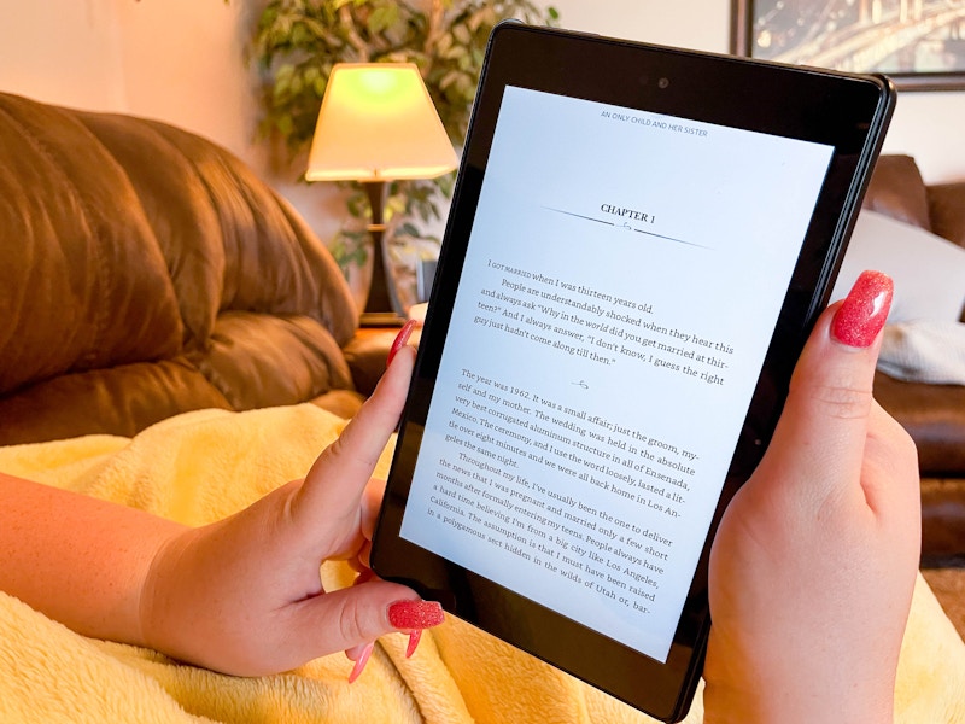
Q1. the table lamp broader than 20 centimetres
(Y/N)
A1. Y

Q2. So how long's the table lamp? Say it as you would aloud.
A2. fifty-seven centimetres

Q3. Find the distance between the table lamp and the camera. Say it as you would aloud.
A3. three hundred one centimetres

